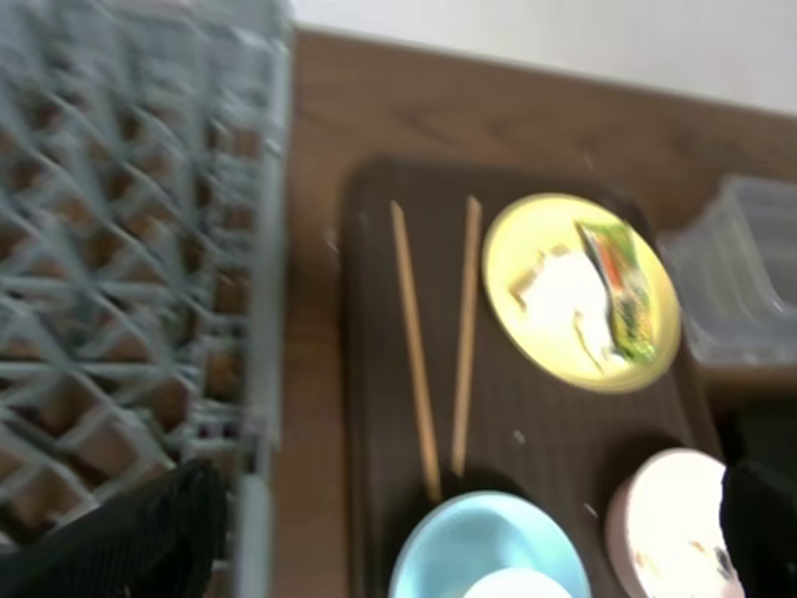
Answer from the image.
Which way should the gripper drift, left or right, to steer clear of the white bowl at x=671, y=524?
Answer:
left
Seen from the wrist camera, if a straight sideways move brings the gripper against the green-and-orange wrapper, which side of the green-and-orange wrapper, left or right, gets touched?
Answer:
left
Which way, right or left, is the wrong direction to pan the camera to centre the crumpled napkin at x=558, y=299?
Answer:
left
